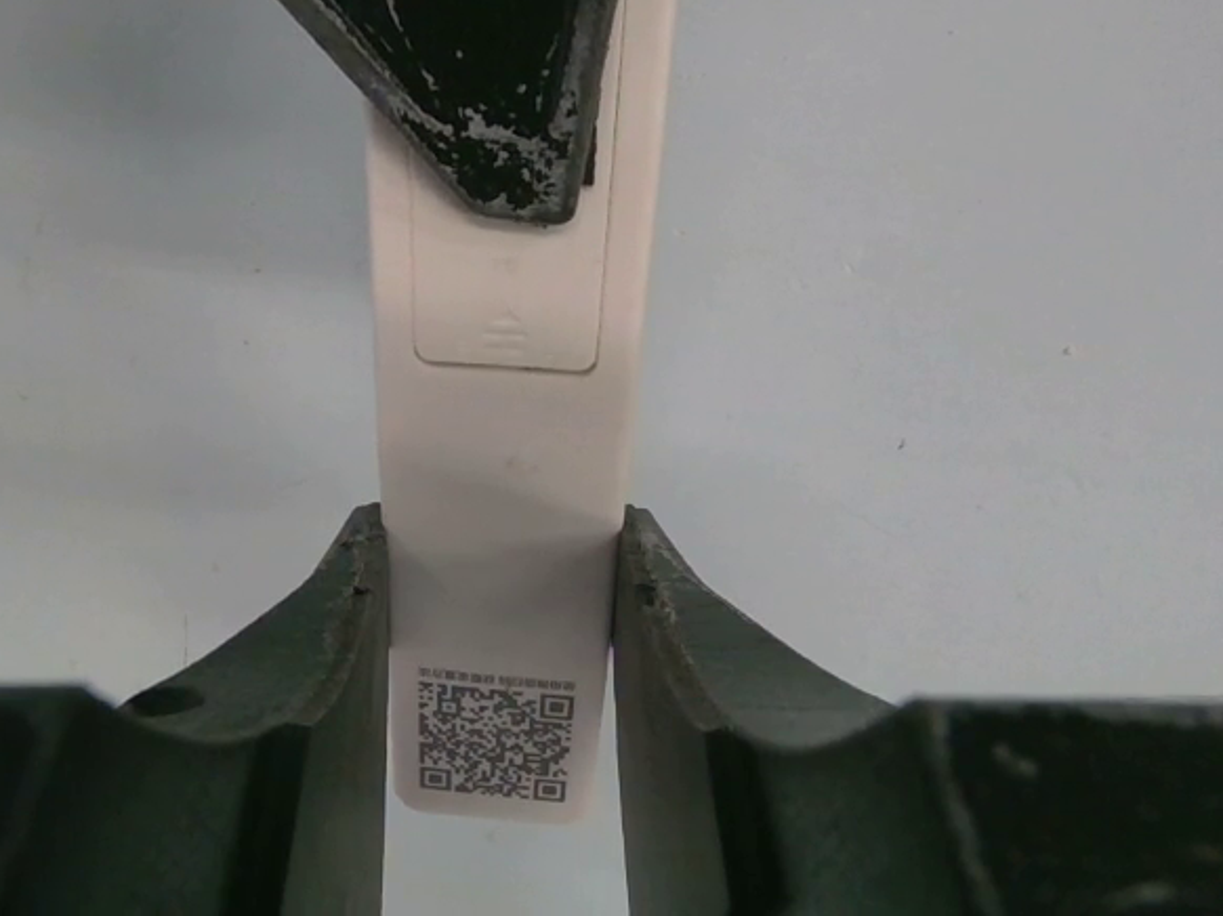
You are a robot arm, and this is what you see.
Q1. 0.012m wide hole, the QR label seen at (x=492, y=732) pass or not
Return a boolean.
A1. False

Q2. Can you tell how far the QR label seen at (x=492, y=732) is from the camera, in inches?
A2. 5.7in.

